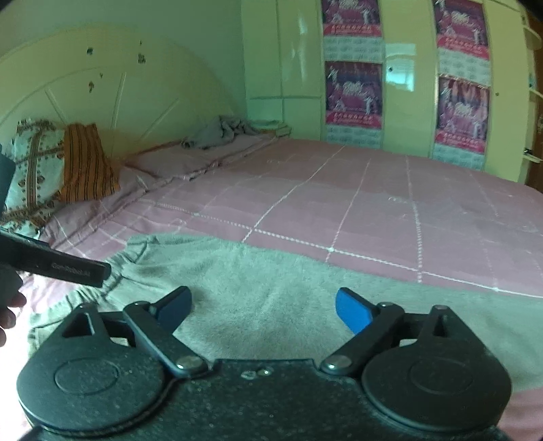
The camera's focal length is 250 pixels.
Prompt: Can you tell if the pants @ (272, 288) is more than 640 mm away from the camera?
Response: Nope

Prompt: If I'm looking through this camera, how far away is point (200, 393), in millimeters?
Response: Point (200, 393) has a depth from the camera of 47 mm.

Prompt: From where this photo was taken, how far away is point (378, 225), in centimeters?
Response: Looking through the camera, point (378, 225) is about 50.8 cm away.

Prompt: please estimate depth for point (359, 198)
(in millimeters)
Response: The camera is separated from point (359, 198) by 625 mm.

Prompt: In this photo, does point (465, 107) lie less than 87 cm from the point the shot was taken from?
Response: Nope

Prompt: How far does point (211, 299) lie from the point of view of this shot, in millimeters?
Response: Looking through the camera, point (211, 299) is about 356 mm away.

